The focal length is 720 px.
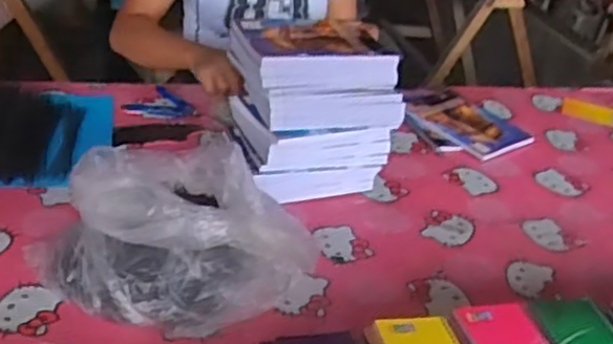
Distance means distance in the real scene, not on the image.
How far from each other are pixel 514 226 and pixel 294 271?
1.436ft

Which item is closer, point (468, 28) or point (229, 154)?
point (229, 154)

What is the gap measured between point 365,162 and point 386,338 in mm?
398

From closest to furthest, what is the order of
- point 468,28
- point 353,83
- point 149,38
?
point 353,83 → point 149,38 → point 468,28

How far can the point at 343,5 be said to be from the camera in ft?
4.982

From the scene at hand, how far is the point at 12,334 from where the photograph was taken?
0.769 m

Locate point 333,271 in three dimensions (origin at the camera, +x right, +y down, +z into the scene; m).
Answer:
(0.035, 0.129, 0.932)

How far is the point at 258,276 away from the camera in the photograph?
2.699 ft

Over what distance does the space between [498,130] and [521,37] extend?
1550 millimetres

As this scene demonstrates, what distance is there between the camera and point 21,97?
1145mm

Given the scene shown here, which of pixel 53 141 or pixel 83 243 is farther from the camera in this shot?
pixel 53 141

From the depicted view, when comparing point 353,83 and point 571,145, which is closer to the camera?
point 353,83

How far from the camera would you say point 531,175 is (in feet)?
4.038

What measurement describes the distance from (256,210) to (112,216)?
0.526ft

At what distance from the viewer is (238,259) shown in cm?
79.5

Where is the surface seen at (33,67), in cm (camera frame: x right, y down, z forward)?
(-96.7, -37.0, 251.0)

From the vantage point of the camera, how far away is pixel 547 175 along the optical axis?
48.20 inches

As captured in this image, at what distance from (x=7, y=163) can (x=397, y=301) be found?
58.9 centimetres

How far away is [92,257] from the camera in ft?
2.611

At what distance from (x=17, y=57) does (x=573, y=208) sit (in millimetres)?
2020

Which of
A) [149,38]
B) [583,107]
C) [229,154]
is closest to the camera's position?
[229,154]

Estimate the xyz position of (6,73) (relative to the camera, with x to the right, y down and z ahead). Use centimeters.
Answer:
(-106.6, -34.9, 252.2)

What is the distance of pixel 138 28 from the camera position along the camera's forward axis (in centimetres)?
135.0
